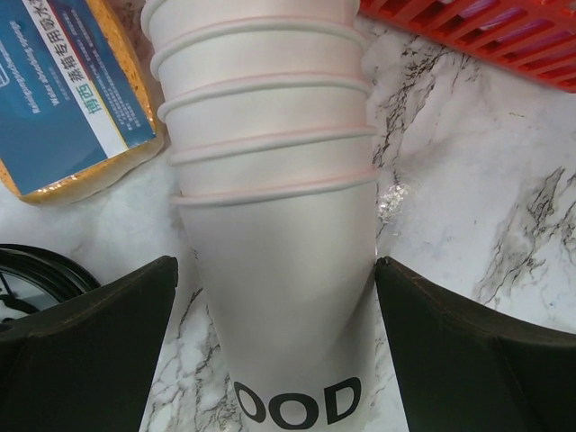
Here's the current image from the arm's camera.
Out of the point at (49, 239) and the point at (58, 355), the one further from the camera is the point at (49, 239).
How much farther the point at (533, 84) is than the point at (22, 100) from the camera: 83 mm.
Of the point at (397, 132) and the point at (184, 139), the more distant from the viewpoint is the point at (397, 132).
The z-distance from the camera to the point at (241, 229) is 118 mm.
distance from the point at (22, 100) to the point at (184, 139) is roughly 81 mm
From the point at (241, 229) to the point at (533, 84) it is 226 mm.
